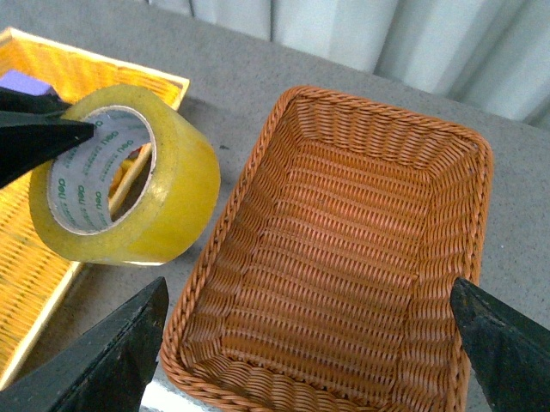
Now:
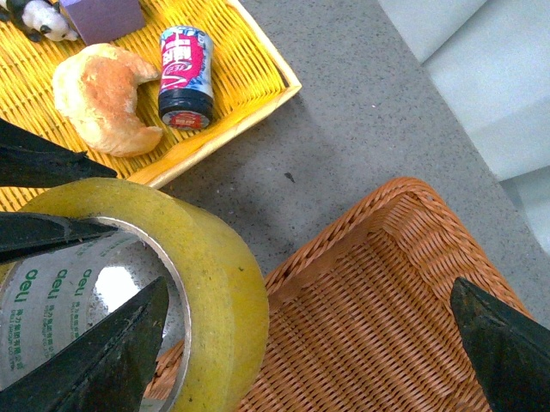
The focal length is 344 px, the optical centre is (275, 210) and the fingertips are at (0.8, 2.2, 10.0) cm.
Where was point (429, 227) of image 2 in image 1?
[330, 112]
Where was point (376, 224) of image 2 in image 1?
[299, 137]
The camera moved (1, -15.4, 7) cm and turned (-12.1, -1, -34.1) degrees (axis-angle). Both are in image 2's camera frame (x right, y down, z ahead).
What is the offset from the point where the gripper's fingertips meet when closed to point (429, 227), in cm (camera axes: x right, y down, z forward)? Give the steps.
Same point in image 1: (330, 112)
Lens distortion: small
With the camera's turn undone = (330, 112) rotated by (12.1, 1, 34.1) degrees = (411, 86)
Disparity in y = 86 - 227 = -141 px
Pixels from centre = 86 - 210 = -124 px
Depth = (focal length · move down - pixels from centre · move ahead) / disparity = (344 · (-15.4) - (-124) · 7) / (-141) = (-5297.6 - (-868)) / (-141) = -4429.6 / (-141) = 31.4 cm
Right of the camera ≈ 14.2 cm
Down from the camera ≈ 1.6 cm
From the fingertips = (right, down, depth) - fingertips = (14.2, 1.6, 31.4) - (0.8, 2.2, 10.0) = (13.4, -0.6, 21.4) cm
Would the fingertips close on that exact spot? no
